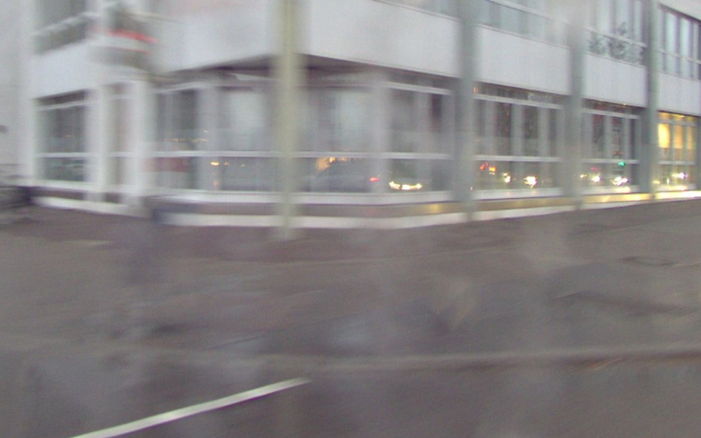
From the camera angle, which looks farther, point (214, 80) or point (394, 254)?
point (214, 80)

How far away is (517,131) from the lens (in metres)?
17.8

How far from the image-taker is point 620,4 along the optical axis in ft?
70.0

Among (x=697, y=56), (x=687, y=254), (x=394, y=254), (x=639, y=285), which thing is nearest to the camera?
(x=639, y=285)

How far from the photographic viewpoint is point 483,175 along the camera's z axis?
55.2 feet

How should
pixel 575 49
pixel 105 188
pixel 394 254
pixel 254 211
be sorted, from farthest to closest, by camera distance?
pixel 575 49 → pixel 105 188 → pixel 254 211 → pixel 394 254

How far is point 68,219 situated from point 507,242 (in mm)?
9407

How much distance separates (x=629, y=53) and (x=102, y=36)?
1882 centimetres

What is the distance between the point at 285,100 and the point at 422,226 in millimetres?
4163

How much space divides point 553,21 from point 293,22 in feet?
31.3

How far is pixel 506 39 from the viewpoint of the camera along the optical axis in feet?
55.2

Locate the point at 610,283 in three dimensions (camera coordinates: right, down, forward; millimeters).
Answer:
(3193, 754, 8855)

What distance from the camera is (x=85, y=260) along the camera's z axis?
31.3ft

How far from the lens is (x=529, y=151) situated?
18405mm

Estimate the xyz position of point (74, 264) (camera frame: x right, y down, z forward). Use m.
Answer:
(-3.95, 0.65, 9.21)

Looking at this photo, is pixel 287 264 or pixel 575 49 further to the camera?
pixel 575 49

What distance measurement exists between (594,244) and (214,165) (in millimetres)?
7457

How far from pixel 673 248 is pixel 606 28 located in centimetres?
1063

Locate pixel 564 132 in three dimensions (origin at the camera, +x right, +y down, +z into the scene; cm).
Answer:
(600, -239, 1961)

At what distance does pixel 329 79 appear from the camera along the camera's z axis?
13.8 meters

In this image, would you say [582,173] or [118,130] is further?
[582,173]

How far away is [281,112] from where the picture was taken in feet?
38.9

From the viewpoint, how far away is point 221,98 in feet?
46.3
